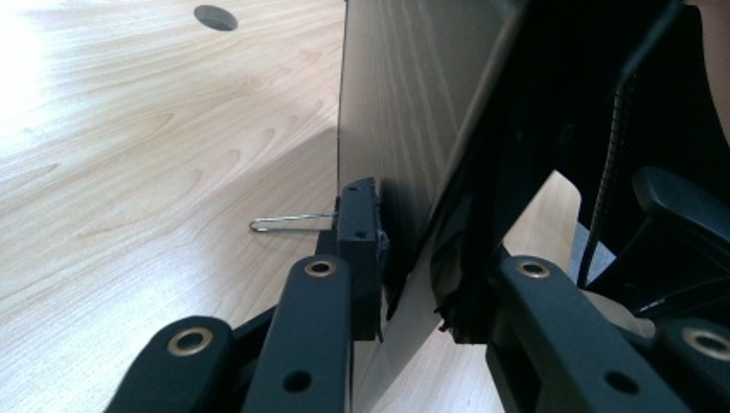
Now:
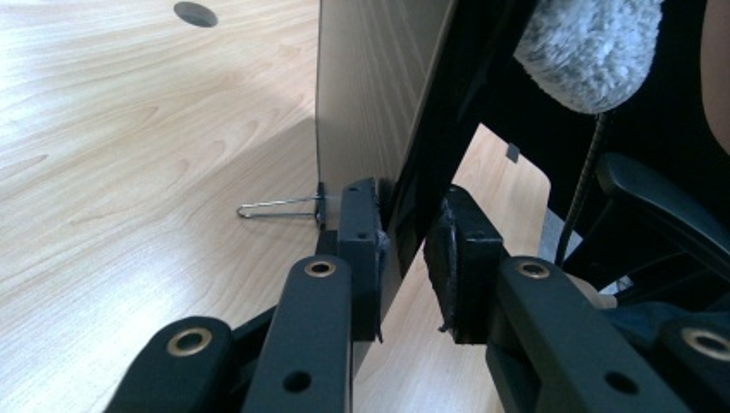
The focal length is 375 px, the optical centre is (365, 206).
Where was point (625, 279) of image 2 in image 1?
[661, 301]
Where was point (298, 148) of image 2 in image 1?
[316, 158]
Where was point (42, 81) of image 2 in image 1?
[57, 88]
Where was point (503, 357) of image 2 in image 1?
on the gripper
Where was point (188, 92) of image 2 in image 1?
[204, 98]
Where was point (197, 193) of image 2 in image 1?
[209, 205]
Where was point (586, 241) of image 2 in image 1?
[619, 260]
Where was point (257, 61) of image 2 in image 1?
[276, 66]
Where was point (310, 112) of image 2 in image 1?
[330, 119]
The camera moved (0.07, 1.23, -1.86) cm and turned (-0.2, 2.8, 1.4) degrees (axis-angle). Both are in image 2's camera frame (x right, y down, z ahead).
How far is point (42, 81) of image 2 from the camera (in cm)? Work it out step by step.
In image 1: (57, 88)
Lens distortion: small
With the camera's turn undone = (57, 88) rotated by (0.2, -2.8, -1.4) degrees = (22, 90)
Disparity in x = 22 − 42 = -20 px
Pixels from centre = 22 − 365 = -343 px
Depth = (focal length × move right − pixels from centre × move ahead) ÷ disparity = (375 × 0.07 − (-343) × (-1.86)) ÷ (-20) = (26.25 − 637.98) ÷ (-20) = -611.73 ÷ (-20) = 30.6 cm
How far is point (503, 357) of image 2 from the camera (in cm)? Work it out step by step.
In image 1: it moves with the camera, so can't triangulate
Depth by eye ≈ 7.4 cm
